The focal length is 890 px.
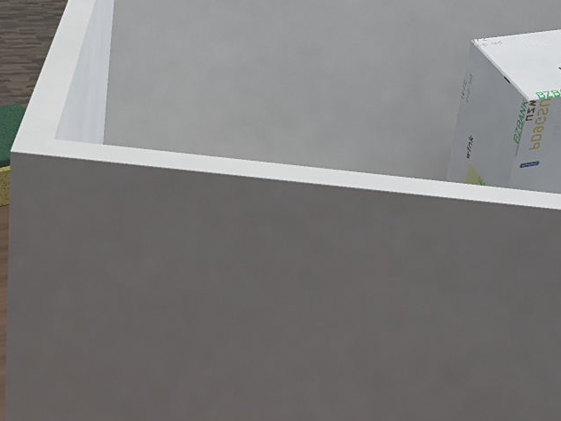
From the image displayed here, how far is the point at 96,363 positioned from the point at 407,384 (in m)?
0.10

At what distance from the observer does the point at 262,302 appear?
25.9cm

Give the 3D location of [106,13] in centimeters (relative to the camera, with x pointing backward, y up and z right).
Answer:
(-44.2, 9.8, -8.6)

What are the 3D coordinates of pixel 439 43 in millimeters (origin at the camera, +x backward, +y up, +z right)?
(-533, 100, 95)

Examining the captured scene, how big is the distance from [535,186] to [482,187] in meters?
0.20

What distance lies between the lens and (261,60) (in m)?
0.53

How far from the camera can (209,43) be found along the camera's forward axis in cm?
52.0

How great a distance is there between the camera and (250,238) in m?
0.25

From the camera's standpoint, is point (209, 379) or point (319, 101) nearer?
point (209, 379)

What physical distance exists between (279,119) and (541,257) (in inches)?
12.07

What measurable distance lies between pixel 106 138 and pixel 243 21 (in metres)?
0.11

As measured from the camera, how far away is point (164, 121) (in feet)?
1.78

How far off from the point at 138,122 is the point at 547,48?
24.1 centimetres

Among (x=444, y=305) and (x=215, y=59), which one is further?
(x=215, y=59)

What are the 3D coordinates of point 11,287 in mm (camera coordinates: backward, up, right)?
(-248, -21, -75)

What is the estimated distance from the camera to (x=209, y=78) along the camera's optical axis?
0.53 m

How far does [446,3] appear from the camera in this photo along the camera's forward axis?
20.51 inches

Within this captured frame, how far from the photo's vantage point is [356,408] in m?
0.28

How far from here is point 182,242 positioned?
0.25 m

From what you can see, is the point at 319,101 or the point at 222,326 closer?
the point at 222,326

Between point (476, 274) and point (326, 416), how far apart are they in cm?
6.7
